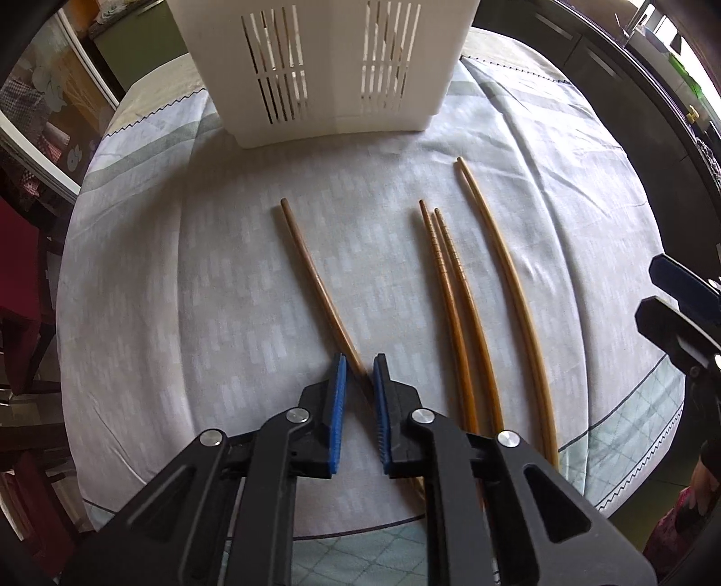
What's the distance from my viewpoint to the white slotted utensil holder seen at (316,59)? No need to be exact.
4 inches
What's the distance from my viewpoint to pixel (220,167)? No need to be exact.
6 inches
What's the distance from my viewpoint to the long pale chopstick seen at (509,279)? No need to be exact.
6 inches
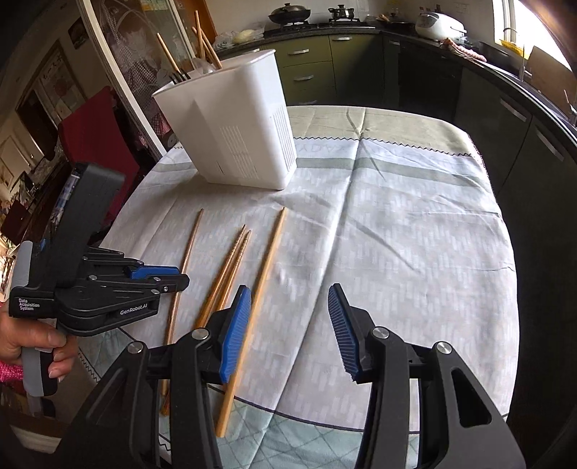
What's the distance from my viewpoint to pixel (187,226)? No need to be exact.
11 inches
What's the distance from my viewpoint to the pale patterned cloth seen at (396,231)? No need to be exact.
8 inches
What's the distance from my viewpoint to the pale chopstick seen at (267,267)? No need to be exact.
8 inches
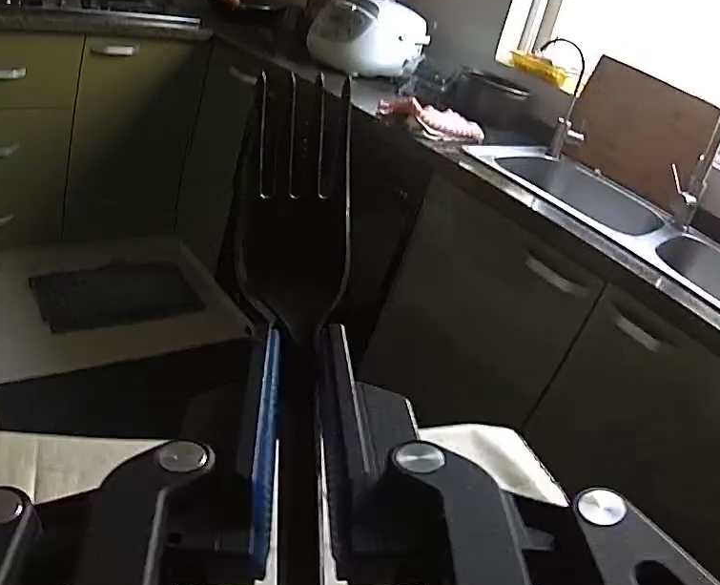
What's the distance from my viewpoint to pixel (700,317)? No need to be exact.
31 inches
What's the distance from my viewpoint to the black plastic fork seen at (297,235)? No need to be exact.
5 inches
What's the distance from my viewpoint to pixel (84,432)? No need to be exact.
48 inches
